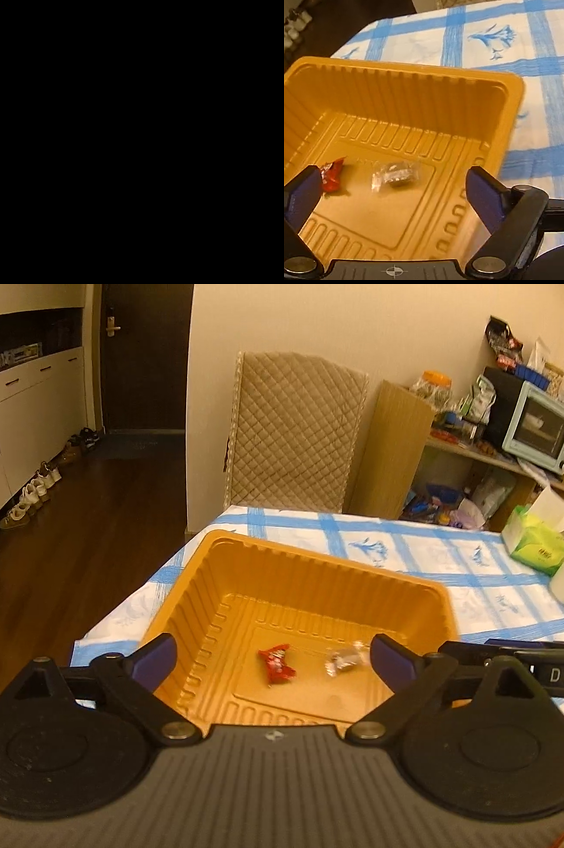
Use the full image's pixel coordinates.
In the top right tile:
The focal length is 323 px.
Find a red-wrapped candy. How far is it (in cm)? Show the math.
Position in the image: (332, 176)
Edge pixels: (333, 161), (333, 193)
Apparent span = 193 - 161 = 32 px
Real span: about 3.1 cm
Distance from the camera = focal length * real span / apparent span = 323 * 3.1 / 32 = 31.3 cm
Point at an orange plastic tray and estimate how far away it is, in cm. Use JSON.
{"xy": [403, 72], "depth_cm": 29.6}
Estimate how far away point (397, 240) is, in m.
0.25
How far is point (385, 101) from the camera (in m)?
0.33
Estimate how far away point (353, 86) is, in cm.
34.5
